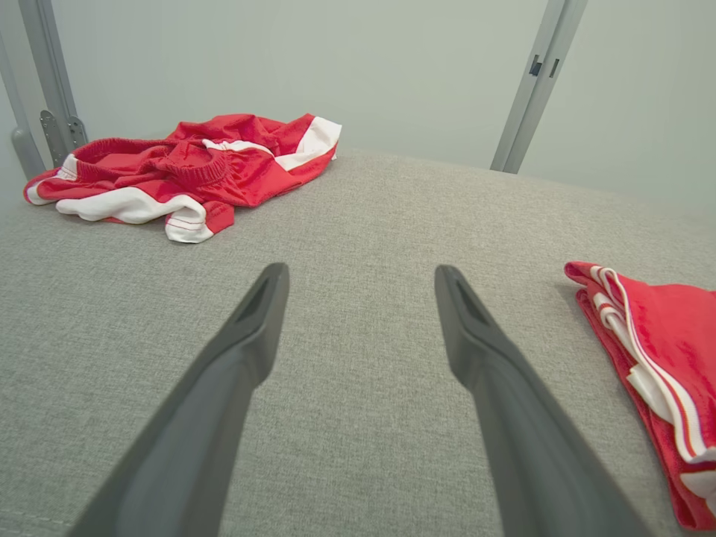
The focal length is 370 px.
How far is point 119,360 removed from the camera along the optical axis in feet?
0.665

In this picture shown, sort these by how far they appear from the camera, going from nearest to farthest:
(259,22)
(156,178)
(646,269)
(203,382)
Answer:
(203,382) < (156,178) < (646,269) < (259,22)

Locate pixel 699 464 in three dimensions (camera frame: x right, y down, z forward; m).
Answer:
(0.176, 0.102, 0.183)

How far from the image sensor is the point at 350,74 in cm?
72.9

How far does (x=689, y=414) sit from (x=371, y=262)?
0.700 ft

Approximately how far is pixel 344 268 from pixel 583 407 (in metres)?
0.179

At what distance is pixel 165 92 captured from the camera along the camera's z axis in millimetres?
765

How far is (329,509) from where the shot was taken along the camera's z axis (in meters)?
0.173

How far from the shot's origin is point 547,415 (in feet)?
0.210

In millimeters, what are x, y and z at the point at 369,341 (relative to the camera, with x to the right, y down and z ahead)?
(8, 47, 233)

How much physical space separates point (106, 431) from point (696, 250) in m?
0.547

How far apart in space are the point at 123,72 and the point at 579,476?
3.245 ft

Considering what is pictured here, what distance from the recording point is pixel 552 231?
364 millimetres

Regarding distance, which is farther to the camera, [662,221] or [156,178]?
[662,221]

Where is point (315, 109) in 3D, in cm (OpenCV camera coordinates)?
(-9.3, -34.7, 77.1)

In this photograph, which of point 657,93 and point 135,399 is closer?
point 135,399

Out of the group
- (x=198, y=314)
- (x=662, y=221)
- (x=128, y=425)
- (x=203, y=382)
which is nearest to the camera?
(x=203, y=382)

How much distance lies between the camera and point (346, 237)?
31.0 centimetres

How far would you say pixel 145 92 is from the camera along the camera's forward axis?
2.516 ft

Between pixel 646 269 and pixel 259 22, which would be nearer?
pixel 646 269

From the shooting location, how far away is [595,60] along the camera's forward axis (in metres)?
0.697

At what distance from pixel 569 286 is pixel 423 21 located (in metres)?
0.610

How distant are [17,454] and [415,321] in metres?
0.227
